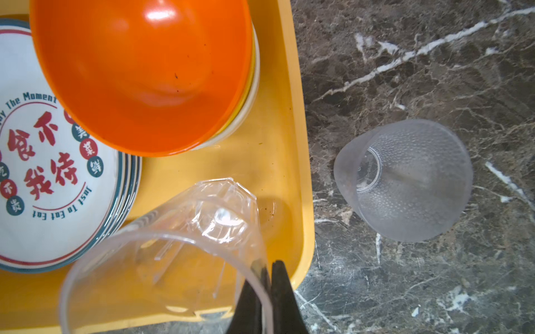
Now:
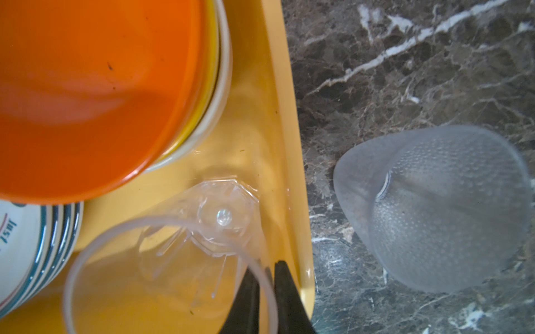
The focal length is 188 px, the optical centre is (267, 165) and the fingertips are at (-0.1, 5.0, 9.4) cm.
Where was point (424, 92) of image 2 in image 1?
[409, 101]
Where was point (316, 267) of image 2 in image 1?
[319, 245]
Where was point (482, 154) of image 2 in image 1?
[439, 142]
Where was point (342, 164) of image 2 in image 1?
[339, 156]
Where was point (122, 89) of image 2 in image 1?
[183, 91]
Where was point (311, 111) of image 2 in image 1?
[316, 114]
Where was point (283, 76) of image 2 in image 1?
[296, 86]
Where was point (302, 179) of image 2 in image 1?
[308, 168]
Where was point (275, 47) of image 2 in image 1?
[291, 65]
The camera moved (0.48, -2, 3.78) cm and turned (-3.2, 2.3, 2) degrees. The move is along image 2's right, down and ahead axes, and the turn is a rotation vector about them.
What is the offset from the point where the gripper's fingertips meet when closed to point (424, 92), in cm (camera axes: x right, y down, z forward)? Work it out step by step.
In image 1: (409, 101)
Lens distortion: small
Without the rotation = (409, 101) rotated by (3.2, -2.3, -2) degrees = (398, 86)
Parallax in x = 398 - 424 = -26 px
Pixels from centre = 398 - 267 = 131 px
Depth = (focal length * move right - pixels from centre * move ahead) / parallax = (188 * 0.48 - 131 * 3.78) / (-26) = (90.24 - 495.18) / (-26) = -404.94 / (-26) = 15.6 cm
Right of the camera ~ 13.1 cm
Down from the camera ~ -5.7 cm
From the fingertips = (right, down, depth) - fingertips = (13.1, -5.7, 15.6) - (-0.1, 5.0, 9.4) = (13.2, -10.7, 6.2) cm
Between the fingers? no
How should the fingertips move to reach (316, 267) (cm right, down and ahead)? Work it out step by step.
In image 1: (319, 245)
Lens distortion: small
Without the rotation = (319, 245) rotated by (3.2, -2.3, -2) degrees = (312, 230)
Parallax in y = 230 - 267 = -37 px
Pixels from centre = 230 - 165 = 65 px
Depth = (focal length * move down - pixels from centre * move ahead) / parallax = (188 * (-2) - 65 * 3.78) / (-37) = (-376 - 245.7) / (-37) = -621.7 / (-37) = 16.8 cm
Right of the camera ~ 4.4 cm
Down from the camera ~ 8.6 cm
From the fingertips = (right, down, depth) - fingertips = (4.4, 8.6, 16.8) - (-0.1, 5.0, 9.4) = (4.5, 3.6, 7.4) cm
Between the fingers? no
